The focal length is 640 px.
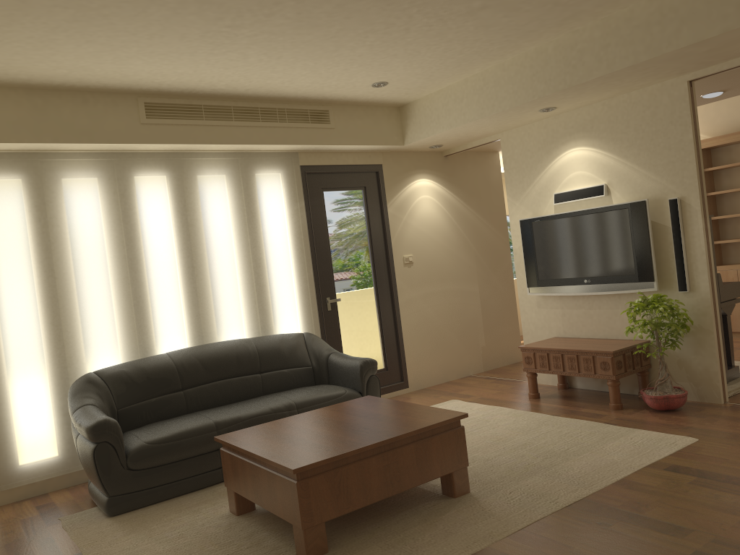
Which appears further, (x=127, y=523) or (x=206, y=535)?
(x=127, y=523)

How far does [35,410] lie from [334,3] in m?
3.65

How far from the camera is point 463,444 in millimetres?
3825

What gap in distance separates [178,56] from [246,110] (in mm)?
1416

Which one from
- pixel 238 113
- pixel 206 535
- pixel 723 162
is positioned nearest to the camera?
pixel 206 535

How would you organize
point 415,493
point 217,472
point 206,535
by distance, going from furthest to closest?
point 217,472 → point 415,493 → point 206,535

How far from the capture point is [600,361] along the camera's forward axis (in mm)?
5296

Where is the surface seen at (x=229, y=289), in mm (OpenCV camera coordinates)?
(-1265, 107, 5768)

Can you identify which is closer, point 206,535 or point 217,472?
point 206,535

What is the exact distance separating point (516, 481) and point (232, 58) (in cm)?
343

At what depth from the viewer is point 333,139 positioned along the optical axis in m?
6.15

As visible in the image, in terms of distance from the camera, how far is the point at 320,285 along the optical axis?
20.9 ft

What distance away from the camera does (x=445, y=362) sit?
7.22m

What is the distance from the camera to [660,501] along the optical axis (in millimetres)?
3402

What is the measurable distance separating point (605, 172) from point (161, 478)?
4376mm

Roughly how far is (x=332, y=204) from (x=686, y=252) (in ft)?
10.7

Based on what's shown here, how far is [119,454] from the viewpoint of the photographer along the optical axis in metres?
4.19

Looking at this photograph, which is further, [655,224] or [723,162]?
[723,162]

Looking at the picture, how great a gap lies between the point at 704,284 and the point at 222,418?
152 inches

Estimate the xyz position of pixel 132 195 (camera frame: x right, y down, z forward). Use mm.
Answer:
(-1972, -681, 5325)

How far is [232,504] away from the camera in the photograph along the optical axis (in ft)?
13.0

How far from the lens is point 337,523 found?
362 centimetres

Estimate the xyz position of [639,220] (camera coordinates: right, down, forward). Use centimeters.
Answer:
(224, -48, 532)
